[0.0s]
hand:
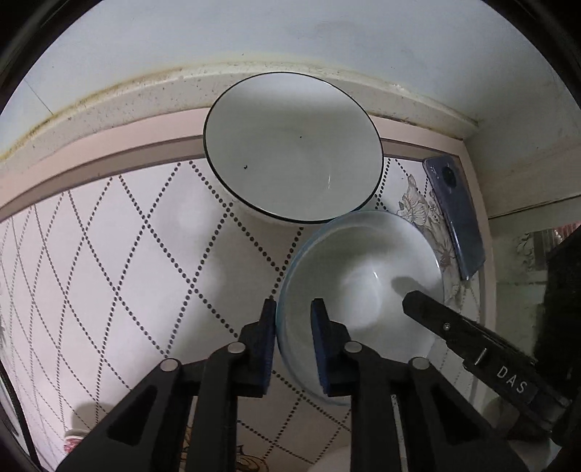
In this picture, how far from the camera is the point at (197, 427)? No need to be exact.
Its depth is about 39 mm.
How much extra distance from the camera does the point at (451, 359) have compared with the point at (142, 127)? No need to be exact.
The gap is 52 mm.
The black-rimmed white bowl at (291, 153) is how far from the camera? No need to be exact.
That's 185 mm.
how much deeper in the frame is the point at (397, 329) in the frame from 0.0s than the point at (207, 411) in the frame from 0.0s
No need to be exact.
95 mm behind.
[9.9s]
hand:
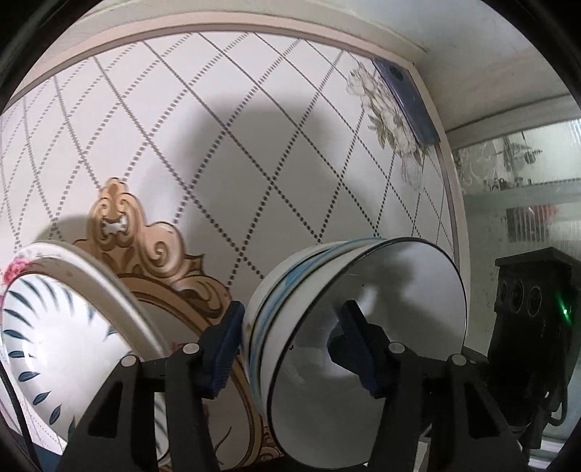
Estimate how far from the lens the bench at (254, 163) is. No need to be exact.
170 mm.
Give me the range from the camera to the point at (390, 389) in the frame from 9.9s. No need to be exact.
I'd say 61 mm.
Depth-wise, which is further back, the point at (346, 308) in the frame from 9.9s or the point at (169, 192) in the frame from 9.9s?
Looks like the point at (169, 192) in the frame from 9.9s.
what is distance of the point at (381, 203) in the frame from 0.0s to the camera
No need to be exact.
202 mm.
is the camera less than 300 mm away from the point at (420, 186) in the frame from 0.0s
Yes.
